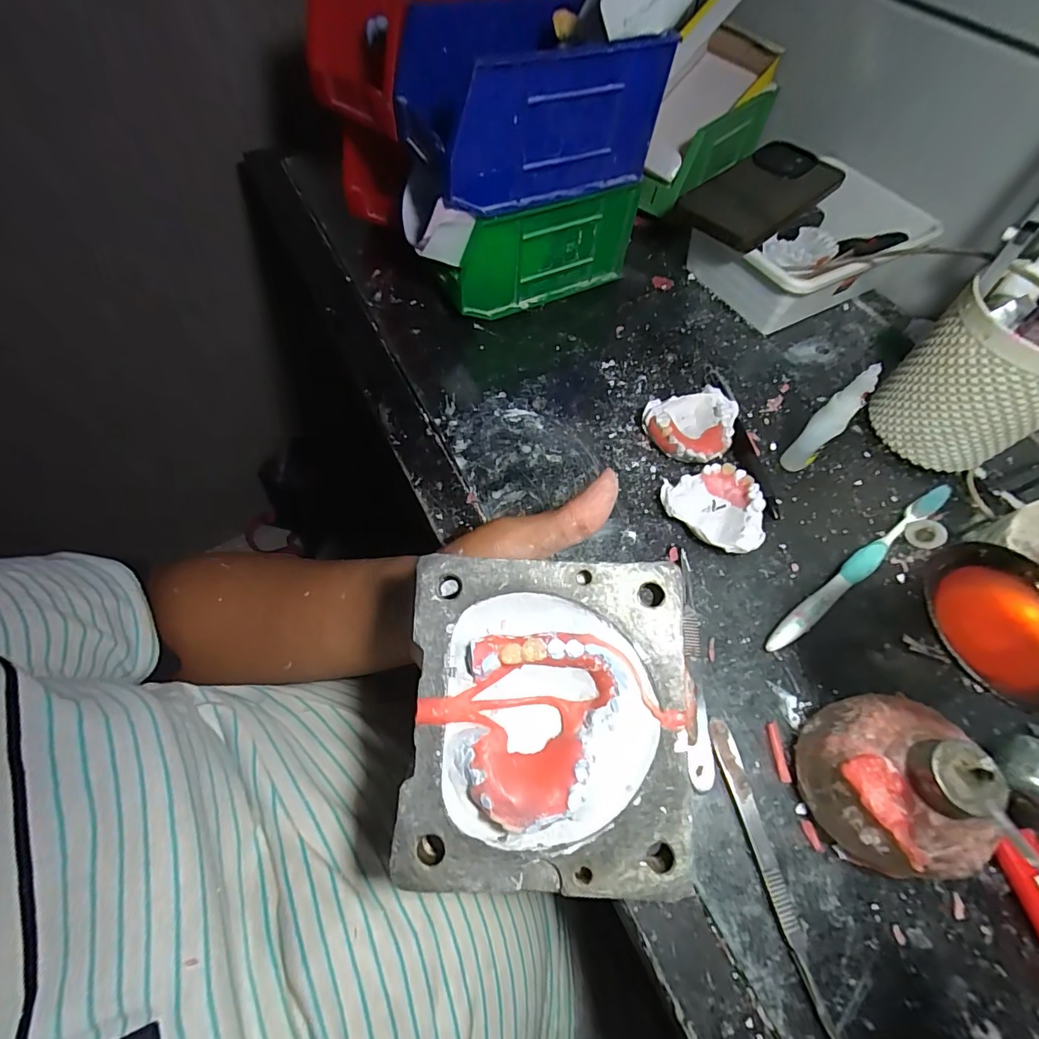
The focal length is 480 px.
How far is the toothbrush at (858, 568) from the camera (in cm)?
31.0
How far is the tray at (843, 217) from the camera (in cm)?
43.6
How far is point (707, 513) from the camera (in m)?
0.308
